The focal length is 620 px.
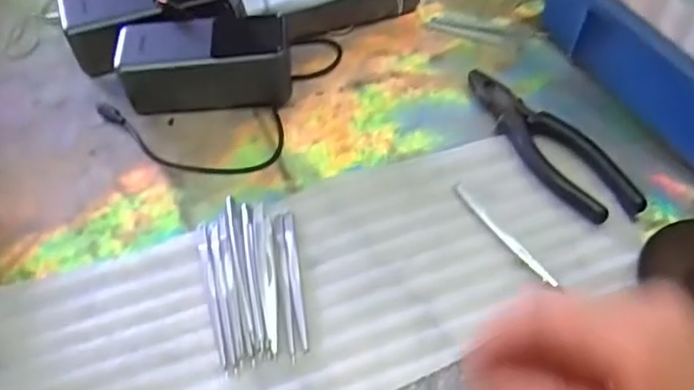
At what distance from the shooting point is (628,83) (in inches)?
18.95

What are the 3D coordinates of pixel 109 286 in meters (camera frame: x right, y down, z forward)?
(-0.159, 0.061, 0.416)

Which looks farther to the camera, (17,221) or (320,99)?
(320,99)

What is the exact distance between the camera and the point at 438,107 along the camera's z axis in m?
0.51

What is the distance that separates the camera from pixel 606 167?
0.46 m

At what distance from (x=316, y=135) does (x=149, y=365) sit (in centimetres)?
21.1

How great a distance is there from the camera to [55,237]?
17.35 inches

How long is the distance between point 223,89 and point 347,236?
0.556 feet

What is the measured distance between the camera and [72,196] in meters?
0.46

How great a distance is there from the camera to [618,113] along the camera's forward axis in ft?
1.66

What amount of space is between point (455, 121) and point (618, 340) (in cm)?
31.5

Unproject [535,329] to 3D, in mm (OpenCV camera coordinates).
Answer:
(65, 47, 215)

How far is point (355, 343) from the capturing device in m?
0.39

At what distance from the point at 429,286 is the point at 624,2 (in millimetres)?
255

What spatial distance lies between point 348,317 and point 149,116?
237 millimetres

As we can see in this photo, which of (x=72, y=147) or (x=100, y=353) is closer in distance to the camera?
(x=100, y=353)

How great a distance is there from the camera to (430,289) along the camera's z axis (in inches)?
16.29

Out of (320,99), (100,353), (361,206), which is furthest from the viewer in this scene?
(320,99)

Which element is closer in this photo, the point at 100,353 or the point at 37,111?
the point at 100,353

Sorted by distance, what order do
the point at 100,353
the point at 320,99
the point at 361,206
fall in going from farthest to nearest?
the point at 320,99 → the point at 361,206 → the point at 100,353

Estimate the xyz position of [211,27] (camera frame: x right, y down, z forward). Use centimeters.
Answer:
(-10.6, -13.1, 48.7)

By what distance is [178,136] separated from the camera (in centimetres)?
49.2

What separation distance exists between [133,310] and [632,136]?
0.40m
